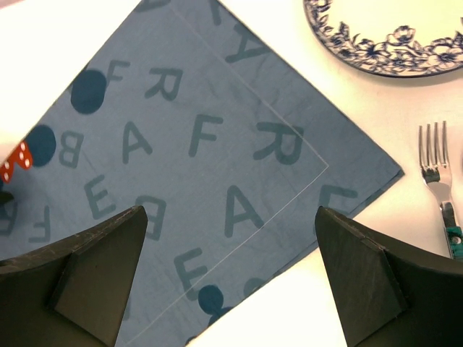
Q: Should the camera pan left to bring the floral-rimmed plate at [404, 50] to the centre of the shot?
A: No.
Q: To get the floral-rimmed plate at [404, 50] centred in the shot as soon as possible, should the camera turn right or left?
A: Right.
